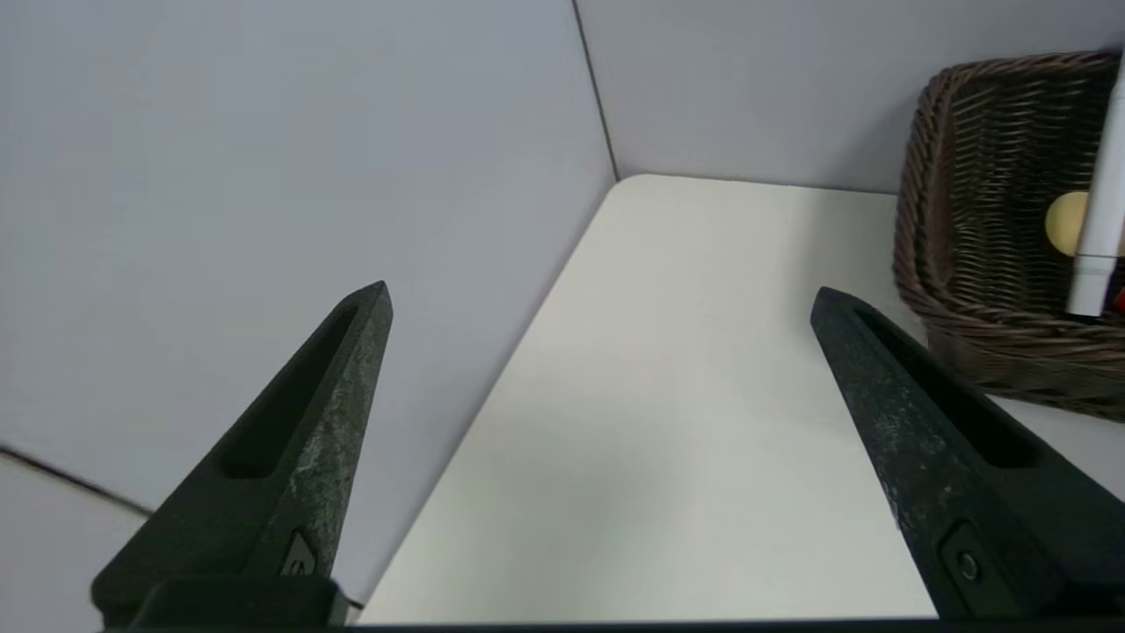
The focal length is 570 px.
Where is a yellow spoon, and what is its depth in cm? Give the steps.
Location: (1065, 222)
Opposite edges: (1057, 249), (1071, 192)
Span in pixels = √((1071 - 1057)² + (249 - 192)²) = 59 px
True span ≈ 3.3 cm
Distance = focal length × true span / span in pixels = 570 × 3.3 / 59 = 31.9 cm
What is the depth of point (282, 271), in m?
0.251
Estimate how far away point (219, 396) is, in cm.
23.7
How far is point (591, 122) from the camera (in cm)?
47.4
